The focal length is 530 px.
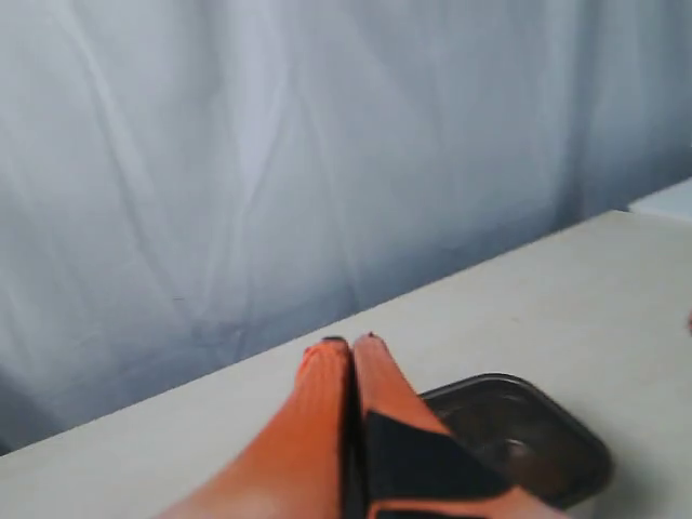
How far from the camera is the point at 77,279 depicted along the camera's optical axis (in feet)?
2.434

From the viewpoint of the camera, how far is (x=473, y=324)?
2.505ft

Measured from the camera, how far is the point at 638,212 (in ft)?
3.433

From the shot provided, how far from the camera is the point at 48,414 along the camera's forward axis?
77.2 cm

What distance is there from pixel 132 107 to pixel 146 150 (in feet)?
0.195

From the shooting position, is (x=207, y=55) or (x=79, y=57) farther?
(x=207, y=55)

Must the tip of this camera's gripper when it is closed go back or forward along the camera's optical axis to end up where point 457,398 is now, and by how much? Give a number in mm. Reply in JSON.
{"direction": "forward", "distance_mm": 402}

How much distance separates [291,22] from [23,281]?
1.689ft

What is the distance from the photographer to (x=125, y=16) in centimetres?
68.1

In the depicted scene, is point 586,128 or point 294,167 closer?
point 294,167

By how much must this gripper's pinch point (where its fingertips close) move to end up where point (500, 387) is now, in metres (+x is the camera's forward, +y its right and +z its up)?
(0.407, 0.151, -0.118)

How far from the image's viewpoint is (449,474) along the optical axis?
68 mm

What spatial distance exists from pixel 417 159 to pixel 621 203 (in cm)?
55.8

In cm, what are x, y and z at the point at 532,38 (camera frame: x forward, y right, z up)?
(98.9, 34.5, 36.2)

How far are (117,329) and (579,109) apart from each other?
0.939m

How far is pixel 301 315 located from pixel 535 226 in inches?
20.86

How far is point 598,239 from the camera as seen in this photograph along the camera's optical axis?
971 millimetres

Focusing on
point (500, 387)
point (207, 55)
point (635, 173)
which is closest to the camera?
point (500, 387)

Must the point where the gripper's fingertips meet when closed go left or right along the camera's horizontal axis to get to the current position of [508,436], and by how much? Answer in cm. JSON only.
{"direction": "right", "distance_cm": 16.0}

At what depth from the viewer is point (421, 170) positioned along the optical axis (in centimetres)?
95.2

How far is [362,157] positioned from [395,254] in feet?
0.636

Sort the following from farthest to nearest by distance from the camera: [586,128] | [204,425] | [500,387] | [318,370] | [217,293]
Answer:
[586,128], [217,293], [204,425], [500,387], [318,370]

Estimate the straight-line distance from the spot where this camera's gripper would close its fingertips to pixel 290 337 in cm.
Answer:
81.3

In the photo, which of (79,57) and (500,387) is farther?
(79,57)

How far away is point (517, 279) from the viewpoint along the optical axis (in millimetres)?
874

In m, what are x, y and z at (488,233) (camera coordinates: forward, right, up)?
(1.054, 0.283, 0.004)

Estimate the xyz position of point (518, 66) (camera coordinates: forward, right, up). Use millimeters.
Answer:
(989, 320, 311)
